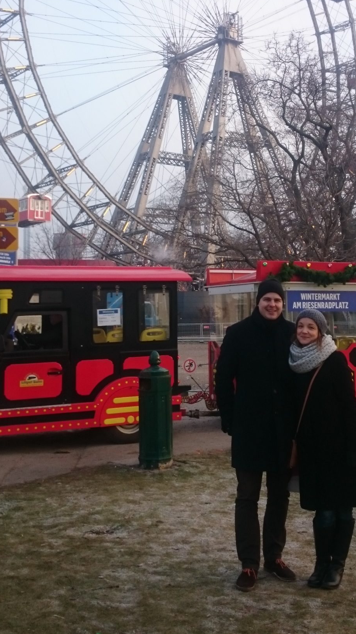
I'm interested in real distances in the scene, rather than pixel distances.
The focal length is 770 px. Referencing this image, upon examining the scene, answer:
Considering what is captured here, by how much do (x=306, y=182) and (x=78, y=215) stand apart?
16.4 meters

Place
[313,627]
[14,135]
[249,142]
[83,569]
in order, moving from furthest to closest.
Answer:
1. [14,135]
2. [249,142]
3. [83,569]
4. [313,627]

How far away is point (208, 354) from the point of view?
12.6m

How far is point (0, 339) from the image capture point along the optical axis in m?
9.64

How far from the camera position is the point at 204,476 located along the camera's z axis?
8.28 m

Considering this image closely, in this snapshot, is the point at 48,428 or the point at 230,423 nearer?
the point at 230,423

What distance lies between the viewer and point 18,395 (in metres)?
9.76

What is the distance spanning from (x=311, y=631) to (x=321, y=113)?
15.3 meters

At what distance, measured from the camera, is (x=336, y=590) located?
188 inches

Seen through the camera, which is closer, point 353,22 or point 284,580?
point 284,580

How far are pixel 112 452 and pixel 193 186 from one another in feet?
48.3

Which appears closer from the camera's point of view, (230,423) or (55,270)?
(230,423)

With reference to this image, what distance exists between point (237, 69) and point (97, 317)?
70.4ft

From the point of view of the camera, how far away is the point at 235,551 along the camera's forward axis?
18.6ft

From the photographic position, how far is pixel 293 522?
649cm

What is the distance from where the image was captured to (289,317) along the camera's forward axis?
1146 centimetres

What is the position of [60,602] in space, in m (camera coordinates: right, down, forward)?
(-0.68, 1.65, 4.64)

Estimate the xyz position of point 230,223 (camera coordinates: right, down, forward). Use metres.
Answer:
(1.26, -2.23, 18.22)

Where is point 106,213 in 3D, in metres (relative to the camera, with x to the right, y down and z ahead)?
(-3.09, -4.46, 32.80)

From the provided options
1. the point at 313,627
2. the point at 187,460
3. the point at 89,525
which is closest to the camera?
the point at 313,627

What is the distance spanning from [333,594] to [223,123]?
80.3 ft

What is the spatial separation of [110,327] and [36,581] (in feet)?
18.1

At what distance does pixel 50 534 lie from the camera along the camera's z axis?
20.0ft
